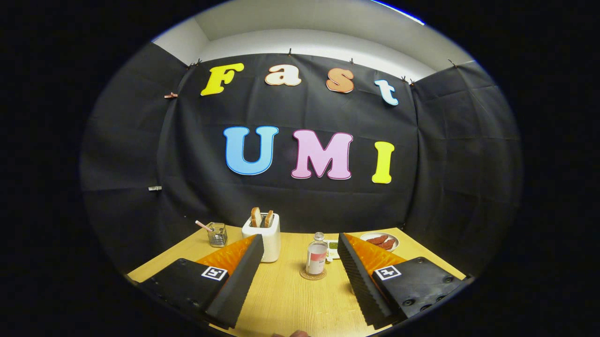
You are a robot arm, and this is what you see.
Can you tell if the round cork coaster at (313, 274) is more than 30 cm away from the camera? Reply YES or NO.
YES
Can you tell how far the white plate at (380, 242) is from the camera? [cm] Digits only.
60.7
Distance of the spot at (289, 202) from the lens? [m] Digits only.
0.853
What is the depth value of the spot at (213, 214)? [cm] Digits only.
78.7
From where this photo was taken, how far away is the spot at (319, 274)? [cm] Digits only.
40.5
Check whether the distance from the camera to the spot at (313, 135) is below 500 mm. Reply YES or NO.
NO
